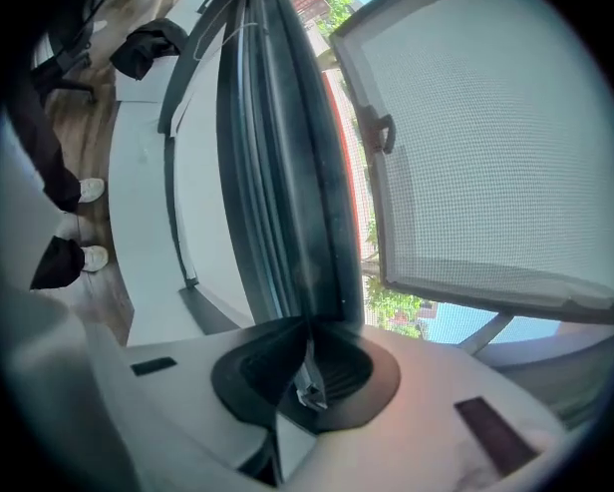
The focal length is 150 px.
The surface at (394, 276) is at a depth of 34.3 cm.
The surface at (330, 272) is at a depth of 10.2 cm.
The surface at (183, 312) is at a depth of 45.5 cm.
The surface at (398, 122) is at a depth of 25.0 cm.
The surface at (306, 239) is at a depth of 10.1 cm.
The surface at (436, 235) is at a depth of 26.2 cm.
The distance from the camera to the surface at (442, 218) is 24.4 cm.
